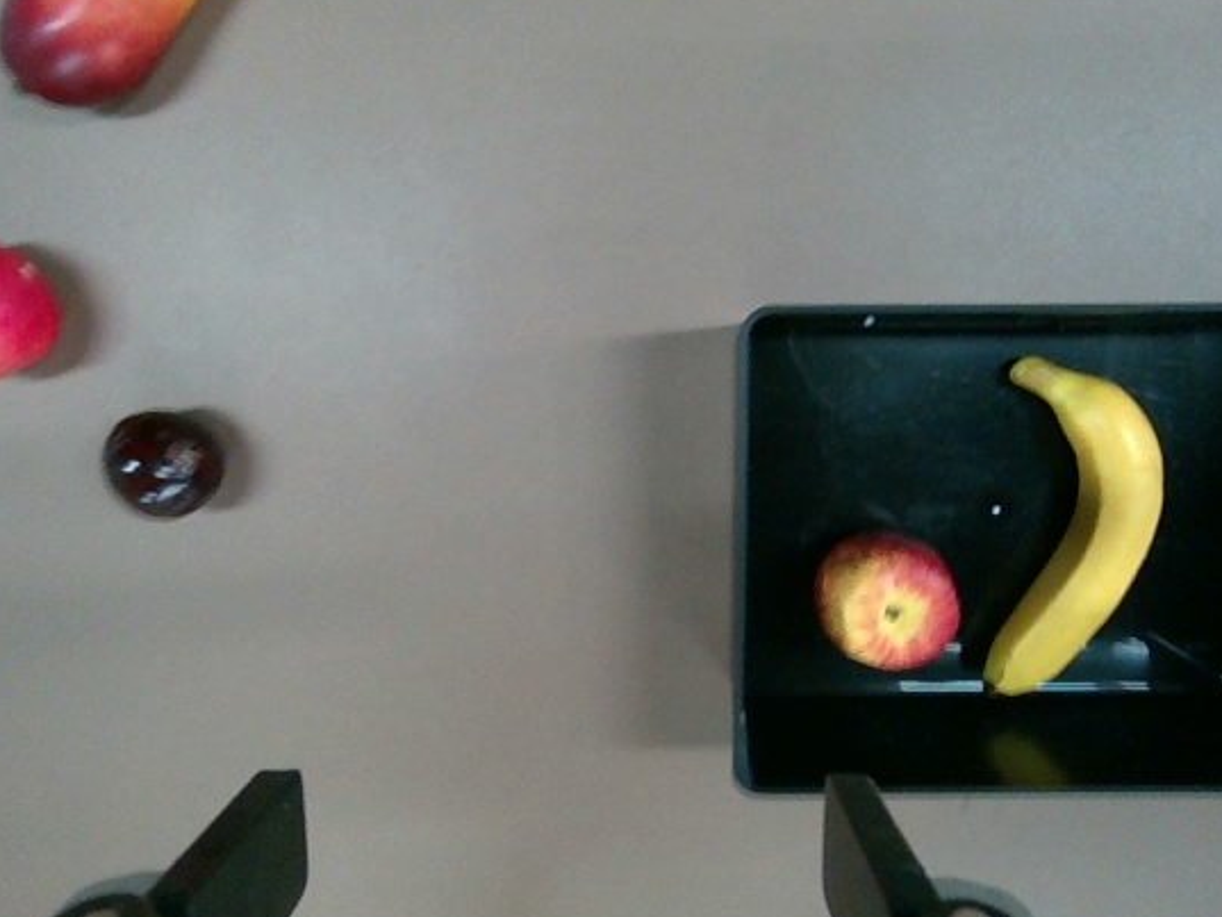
**Question:** Which way should the apple slide to get farther from the centre of the photo, left or right?
**Answer:** right

**Question:** Suppose the camera were aimed squarely at the apple. Which way, right or left, should it pan to center the banana?
**Answer:** right

**Question:** Sorting detections by x descending, would the banana come after or before an object sitting exactly at the image centre?
**Answer:** before

